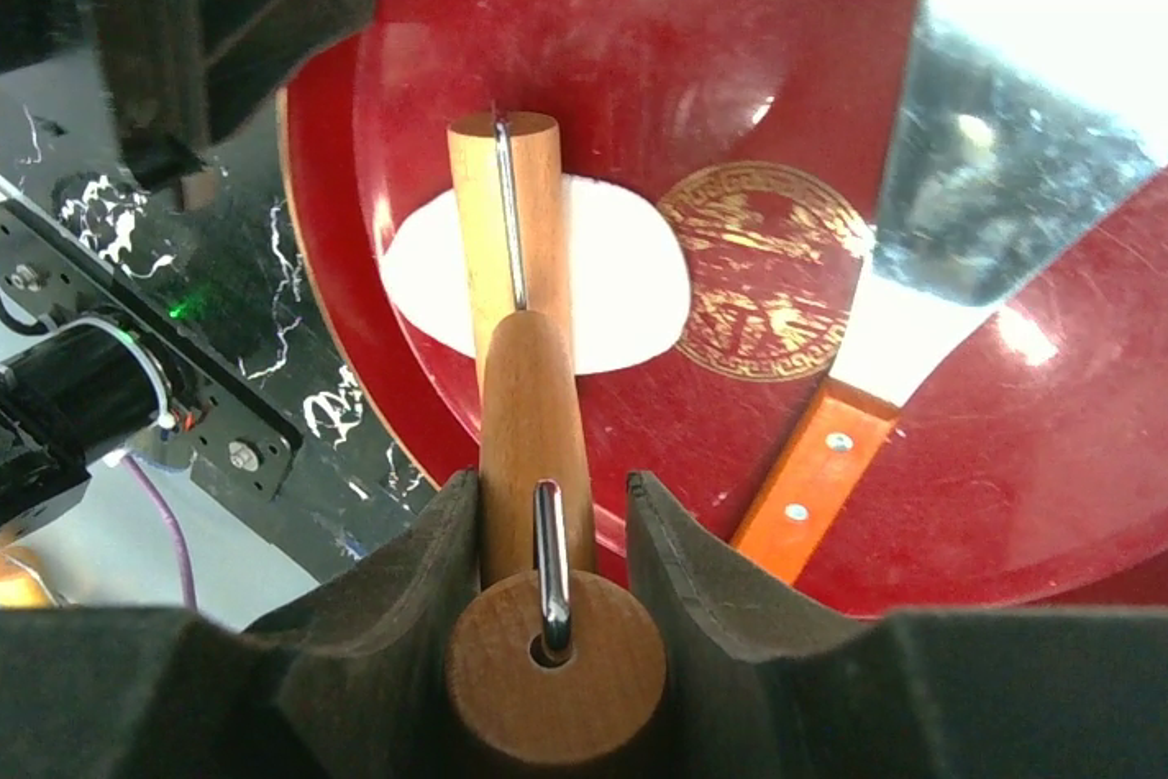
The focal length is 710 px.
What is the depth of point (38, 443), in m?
0.305
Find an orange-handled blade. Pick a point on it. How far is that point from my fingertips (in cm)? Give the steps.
Where the fingertips would meet: at (532, 477), depth ≈ 14.9 cm
Orange-handled blade: at (837, 438), depth ≈ 21.5 cm
Ahead = object depth - fingertip depth = 21.5 - 14.9 = 6.6 cm
Right of the fingertips ≈ 8.9 cm
Down from the fingertips ≈ -0.4 cm
Distance = √(ahead² + right² + down²) = √(6.6² + 8.9² + (-0.4)²) = 11.1 cm
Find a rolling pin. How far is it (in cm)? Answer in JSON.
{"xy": [552, 676], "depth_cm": 8.7}
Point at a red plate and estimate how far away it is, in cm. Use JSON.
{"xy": [1073, 450], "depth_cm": 19.8}
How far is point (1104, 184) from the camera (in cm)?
16.1
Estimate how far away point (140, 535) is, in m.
0.519
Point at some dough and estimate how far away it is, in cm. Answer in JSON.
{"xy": [629, 277], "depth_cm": 22.3}
